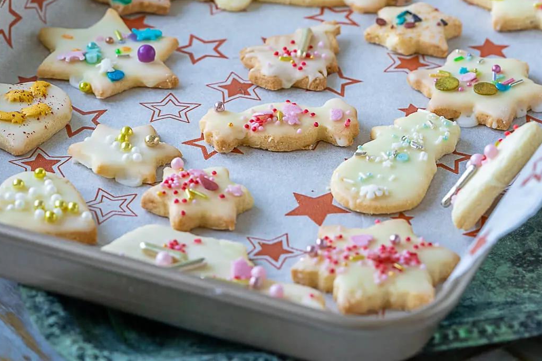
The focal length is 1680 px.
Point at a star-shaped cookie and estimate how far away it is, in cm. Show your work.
Location: (375, 266)
Endpoints: (294, 266), (451, 268)
Span in the image = sqrt((451 - 294)^2 + (268 - 266)^2) = 157 px
Real span ≈ 6.1 cm
Depth = focal length * real span / span in the image = 1680 * 6.1 / 157 = 65.3 cm
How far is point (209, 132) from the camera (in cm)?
73.0
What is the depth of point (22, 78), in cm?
77.0
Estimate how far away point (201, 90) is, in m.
0.768
